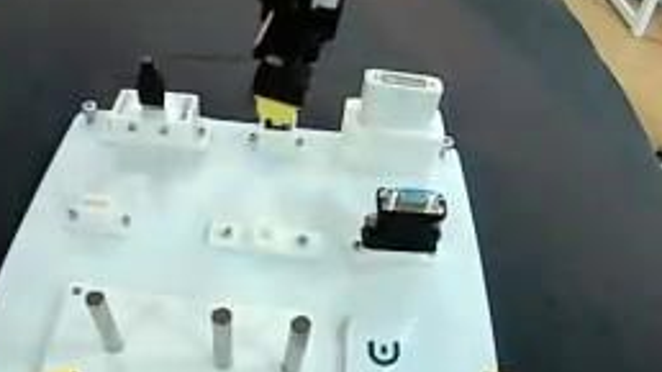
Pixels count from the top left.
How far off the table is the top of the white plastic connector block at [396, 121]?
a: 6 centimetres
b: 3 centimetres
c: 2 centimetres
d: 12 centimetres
a: 6 centimetres
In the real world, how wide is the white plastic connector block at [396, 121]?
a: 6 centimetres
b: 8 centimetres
a: 6 centimetres
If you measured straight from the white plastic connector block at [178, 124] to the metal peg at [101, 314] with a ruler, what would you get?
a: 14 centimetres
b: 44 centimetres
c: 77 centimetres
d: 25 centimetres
a: 14 centimetres
